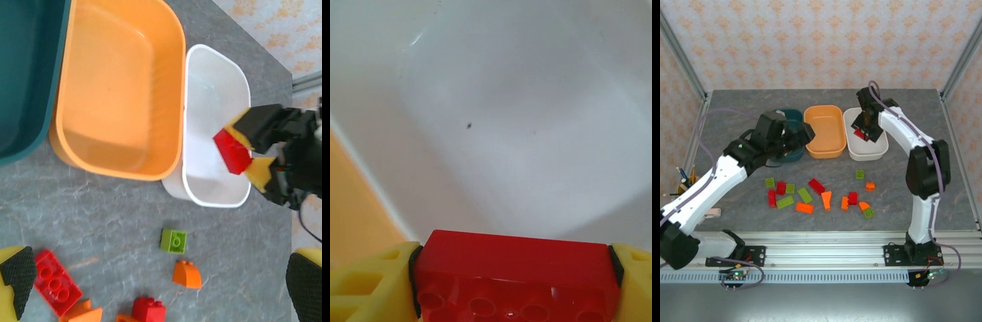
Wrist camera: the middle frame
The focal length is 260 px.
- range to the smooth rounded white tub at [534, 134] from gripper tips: 10.5 cm
